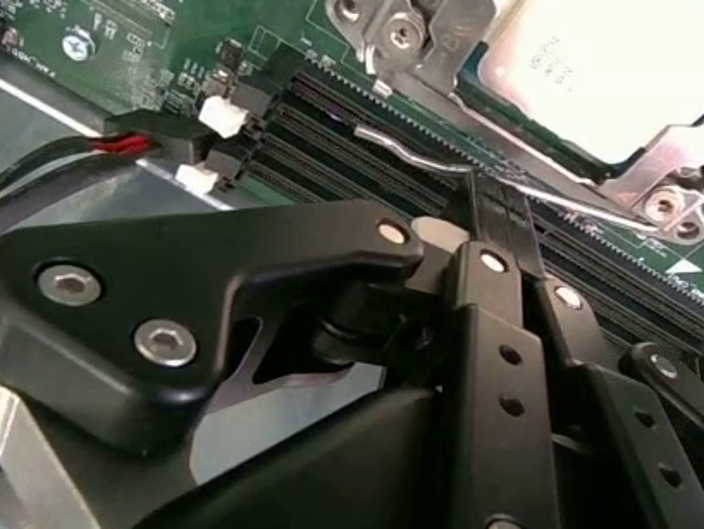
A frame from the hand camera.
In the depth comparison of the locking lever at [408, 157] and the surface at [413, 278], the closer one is the surface at [413, 278].
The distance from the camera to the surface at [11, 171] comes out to 13.7 centimetres.
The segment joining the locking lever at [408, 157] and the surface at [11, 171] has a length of 8.3 centimetres.
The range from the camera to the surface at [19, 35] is 17.6 centimetres.
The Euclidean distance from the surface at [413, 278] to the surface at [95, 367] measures 5.8 centimetres.
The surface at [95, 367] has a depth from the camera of 7.0 centimetres.
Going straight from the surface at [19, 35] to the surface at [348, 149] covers 8.6 centimetres.
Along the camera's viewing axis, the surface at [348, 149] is 16.6 centimetres out.
